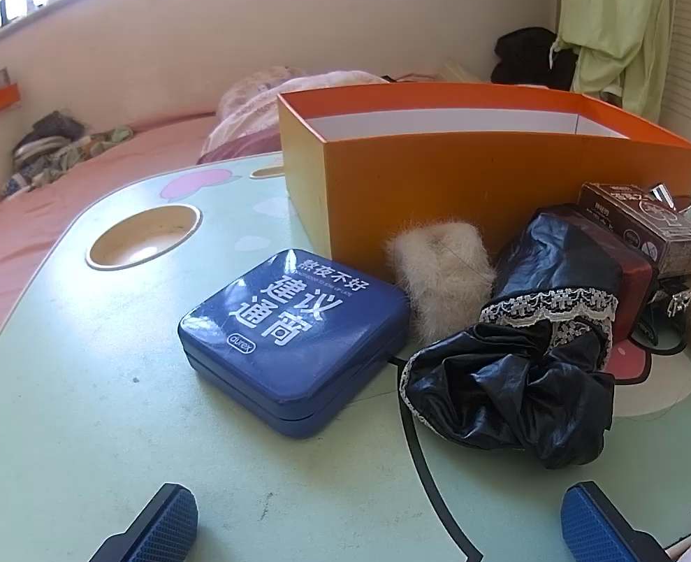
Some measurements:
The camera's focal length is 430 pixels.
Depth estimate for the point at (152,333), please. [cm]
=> 17.9
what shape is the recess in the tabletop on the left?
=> Oval
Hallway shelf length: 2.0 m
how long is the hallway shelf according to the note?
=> 2.0 m
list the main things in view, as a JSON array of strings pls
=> ["blue tin", "open orange box", "fluffy beige item", "shiny black fabric with lace trim", "small brown box", "light green table", "bed with pink cover", "green cloth hanging"]
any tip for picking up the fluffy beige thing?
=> Grip it gently, it's soft
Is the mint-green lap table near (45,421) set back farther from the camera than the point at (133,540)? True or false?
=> true
